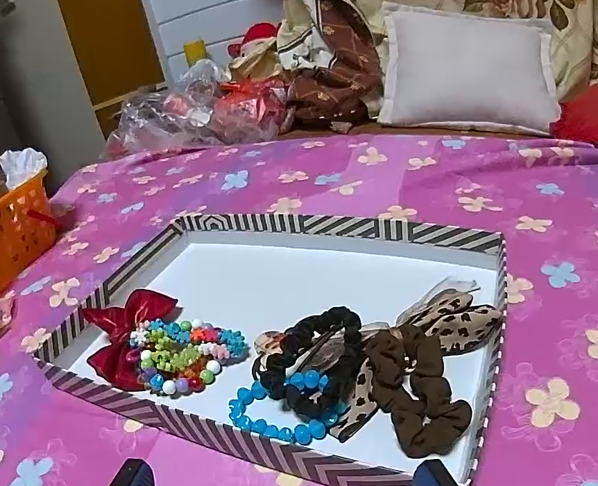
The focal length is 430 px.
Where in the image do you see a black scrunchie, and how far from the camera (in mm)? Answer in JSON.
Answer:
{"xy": [315, 356], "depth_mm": 257}

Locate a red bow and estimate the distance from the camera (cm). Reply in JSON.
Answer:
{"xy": [124, 335], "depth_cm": 31.2}

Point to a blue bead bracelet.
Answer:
(273, 422)

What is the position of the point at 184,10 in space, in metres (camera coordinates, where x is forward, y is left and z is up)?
(1.172, 0.332, 0.753)

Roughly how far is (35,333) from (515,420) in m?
0.45

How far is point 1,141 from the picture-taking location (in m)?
1.18

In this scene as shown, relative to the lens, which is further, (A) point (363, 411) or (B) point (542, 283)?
(B) point (542, 283)

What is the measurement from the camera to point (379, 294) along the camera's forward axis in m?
0.33

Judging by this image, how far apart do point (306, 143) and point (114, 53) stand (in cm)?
95.0

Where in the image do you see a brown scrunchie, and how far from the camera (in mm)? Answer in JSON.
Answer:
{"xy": [419, 401], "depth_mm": 216}

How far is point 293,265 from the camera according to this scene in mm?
390

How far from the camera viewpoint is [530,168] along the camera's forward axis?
52.8 centimetres

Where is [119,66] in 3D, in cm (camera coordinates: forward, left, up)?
(130.2, 58.6, 64.3)

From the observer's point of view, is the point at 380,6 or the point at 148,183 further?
the point at 380,6

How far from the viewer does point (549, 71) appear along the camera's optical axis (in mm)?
837

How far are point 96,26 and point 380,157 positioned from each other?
1.20 metres

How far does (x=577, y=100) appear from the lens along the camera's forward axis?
75.0 centimetres

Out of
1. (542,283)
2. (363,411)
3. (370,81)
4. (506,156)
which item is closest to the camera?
(363,411)

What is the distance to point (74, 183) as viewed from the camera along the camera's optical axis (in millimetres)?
784

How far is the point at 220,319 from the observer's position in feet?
1.12

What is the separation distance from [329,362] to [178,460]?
0.11 meters

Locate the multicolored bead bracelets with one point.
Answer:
(183, 356)

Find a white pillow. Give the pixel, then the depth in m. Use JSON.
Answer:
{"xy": [467, 79], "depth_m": 0.853}
